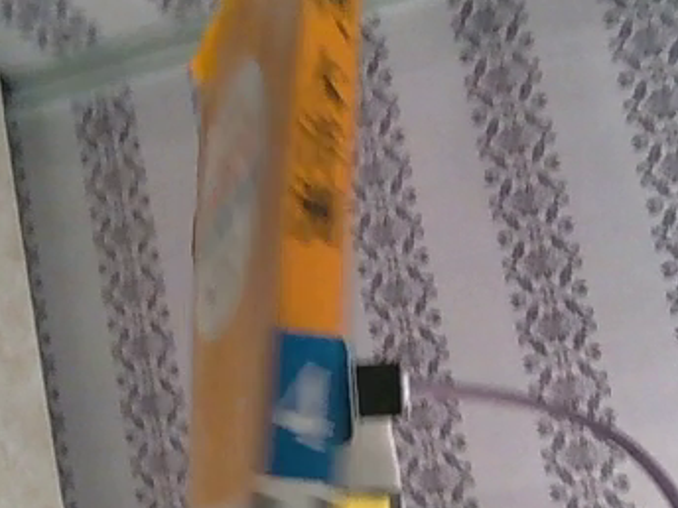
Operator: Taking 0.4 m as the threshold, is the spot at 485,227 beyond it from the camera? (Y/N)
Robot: Y
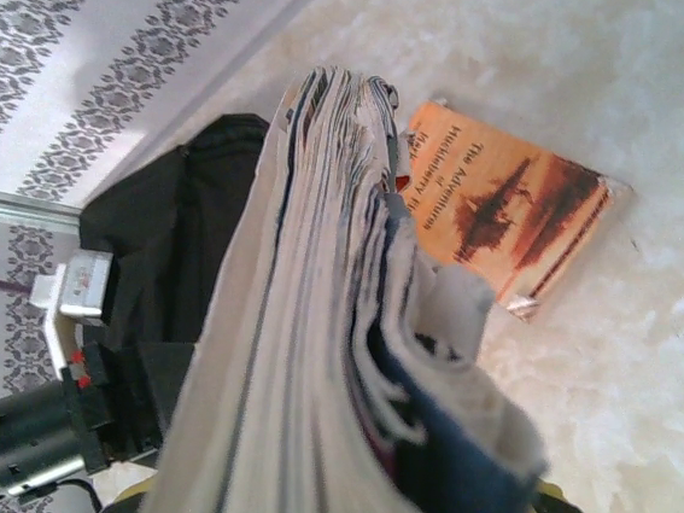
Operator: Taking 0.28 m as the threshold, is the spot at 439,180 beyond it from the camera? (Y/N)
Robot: Y
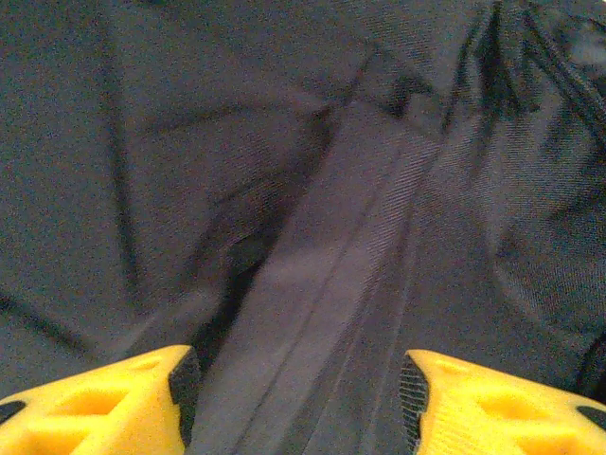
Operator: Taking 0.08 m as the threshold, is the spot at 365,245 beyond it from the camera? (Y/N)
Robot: Y
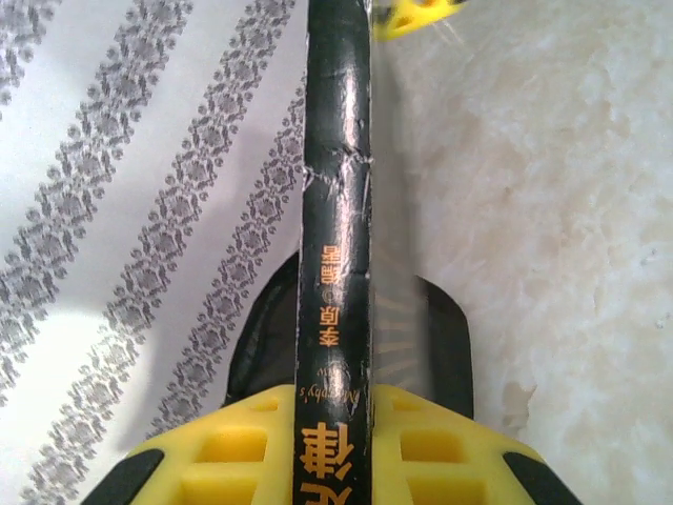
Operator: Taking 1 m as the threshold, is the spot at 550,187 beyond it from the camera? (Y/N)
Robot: N
